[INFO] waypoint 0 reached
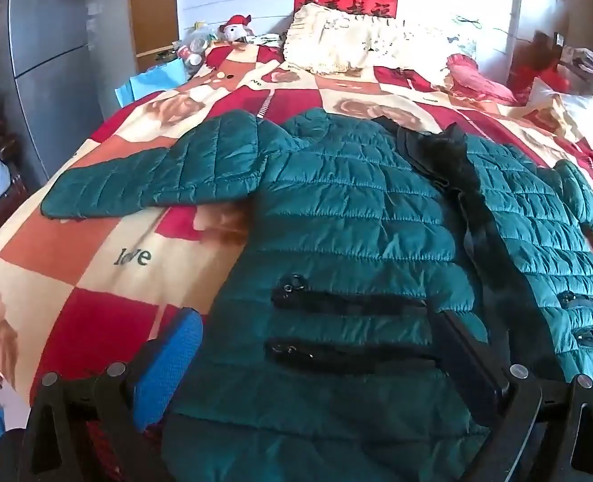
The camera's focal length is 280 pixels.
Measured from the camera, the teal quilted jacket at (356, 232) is 24 cm away.
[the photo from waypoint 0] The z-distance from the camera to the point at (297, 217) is 25 cm.
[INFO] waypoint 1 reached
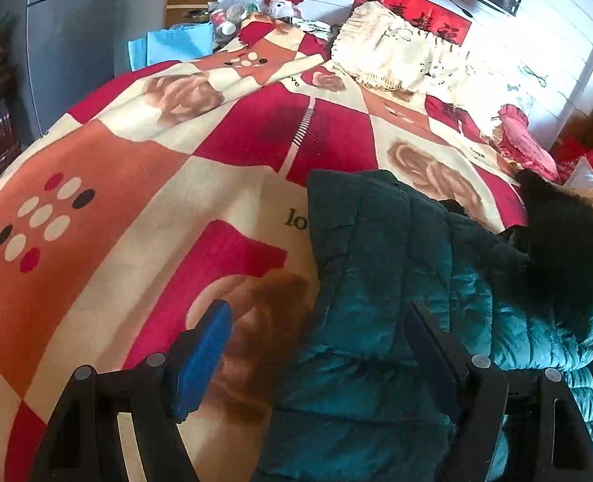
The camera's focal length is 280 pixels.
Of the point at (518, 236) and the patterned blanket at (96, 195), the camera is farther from the point at (518, 236).
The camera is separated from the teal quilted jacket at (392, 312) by 19 cm.
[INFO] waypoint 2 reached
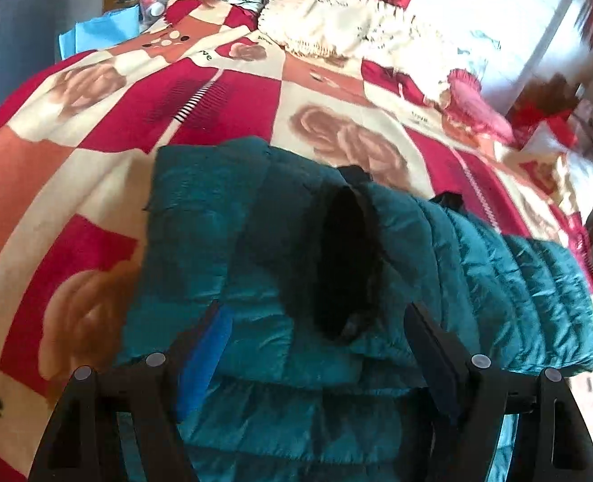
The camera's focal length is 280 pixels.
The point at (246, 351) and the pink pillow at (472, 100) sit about 108 cm from each other.
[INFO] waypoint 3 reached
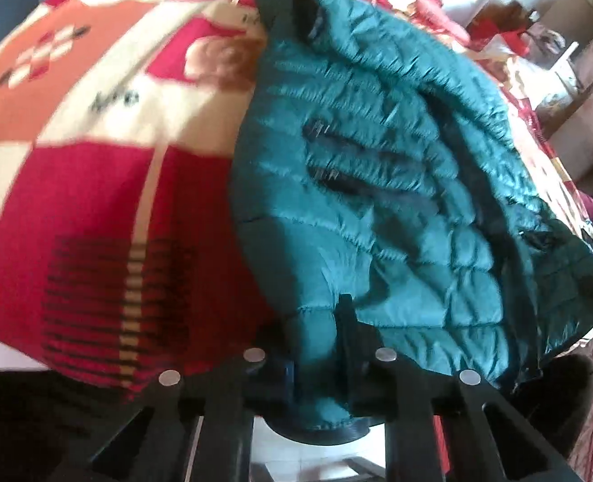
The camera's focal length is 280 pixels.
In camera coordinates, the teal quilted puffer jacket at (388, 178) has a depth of 20 cm.
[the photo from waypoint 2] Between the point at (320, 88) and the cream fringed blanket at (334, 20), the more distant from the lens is the cream fringed blanket at (334, 20).
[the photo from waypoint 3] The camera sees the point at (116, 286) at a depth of 14 cm.
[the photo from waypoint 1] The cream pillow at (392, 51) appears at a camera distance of 77 cm.
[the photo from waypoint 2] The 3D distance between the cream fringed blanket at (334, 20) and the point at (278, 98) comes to 59 cm.
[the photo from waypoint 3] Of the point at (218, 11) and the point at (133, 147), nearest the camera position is the point at (133, 147).
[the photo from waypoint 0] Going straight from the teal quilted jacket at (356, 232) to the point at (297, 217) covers 6 cm.
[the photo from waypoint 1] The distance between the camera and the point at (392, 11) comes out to 80 cm.
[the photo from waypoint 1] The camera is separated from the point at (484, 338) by 18 cm.
